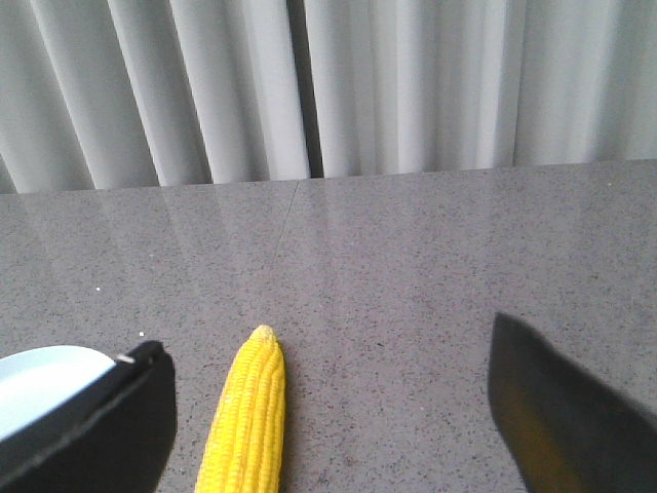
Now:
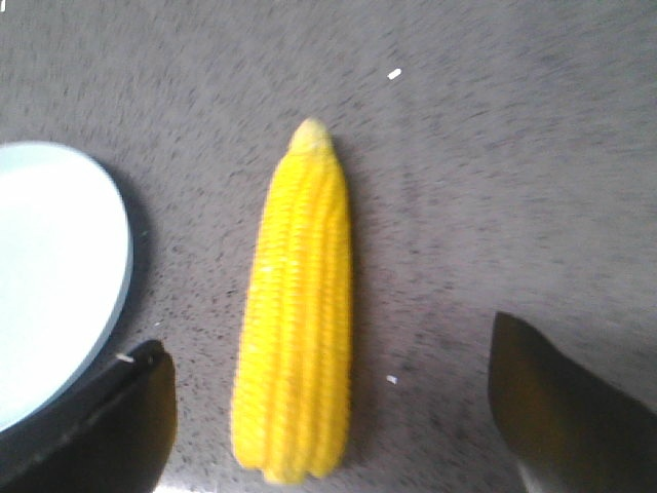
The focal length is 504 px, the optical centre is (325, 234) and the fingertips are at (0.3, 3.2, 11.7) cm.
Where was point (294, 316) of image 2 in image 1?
[245, 423]
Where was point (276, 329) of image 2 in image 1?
[232, 430]
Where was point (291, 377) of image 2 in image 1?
[240, 457]
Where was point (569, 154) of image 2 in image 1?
[427, 347]
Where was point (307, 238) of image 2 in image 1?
[257, 382]
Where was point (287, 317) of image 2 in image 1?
[241, 424]
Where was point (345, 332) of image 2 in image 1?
[278, 441]
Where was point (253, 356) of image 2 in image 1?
[214, 450]
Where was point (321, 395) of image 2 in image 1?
[260, 473]
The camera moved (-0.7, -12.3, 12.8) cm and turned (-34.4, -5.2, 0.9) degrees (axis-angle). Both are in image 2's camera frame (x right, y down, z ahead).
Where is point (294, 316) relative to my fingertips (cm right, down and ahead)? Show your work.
Match in image 1: (245, 423)
Lens distortion: small
With the camera's turn undone = (245, 423) rotated by (34.4, 5.2, -0.9) degrees = (295, 110)
Shift in y = 110 - 316 = -206 px
Pixels from centre = 110 - 234 = -124 px
Depth = (focal length * move down - pixels from centre * move ahead) / shift = (504 * (-12.3) - (-124) * 12.8) / (-206) = (-6199.2 - (-1587.2)) / (-206) = -4612 / (-206) = 22.4 cm
Right of the camera = (x - centre x) * depth / focal length = (294 - 325) * 22.4 / 504 = -1.4 cm
Down from the camera = (y - centre y) * depth / focal length = (316 - 234) * 22.4 / 504 = 3.6 cm
Offset = (right, down, depth) - fingertips = (-1.4, 3.6, 22.4) - (0.3, 3.2, 11.7) = (-1.7, 0.4, 10.7) cm
Between the fingers? no
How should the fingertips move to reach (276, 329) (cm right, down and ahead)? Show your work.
Match in image 1: (232, 430)
Lens distortion: small
With the camera's turn undone = (232, 430) rotated by (34.4, 5.2, -0.9) degrees = (283, 117)
Shift in y = 117 - 329 = -212 px
Pixels from centre = 117 - 234 = -117 px
Depth = (focal length * move down - pixels from centre * move ahead) / shift = (504 * (-12.3) - (-117) * 12.8) / (-212) = (-6199.2 - (-1497.6)) / (-212) = -4701.6 / (-212) = 22.2 cm
Right of the camera = (x - centre x) * depth / focal length = (276 - 325) * 22.2 / 504 = -2.2 cm
Down from the camera = (y - centre y) * depth / focal length = (329 - 234) * 22.2 / 504 = 4.2 cm
Offset = (right, down, depth) - fingertips = (-2.2, 4.2, 22.2) - (0.3, 3.2, 11.7) = (-2.5, 1.0, 10.5) cm
Between the fingers? no
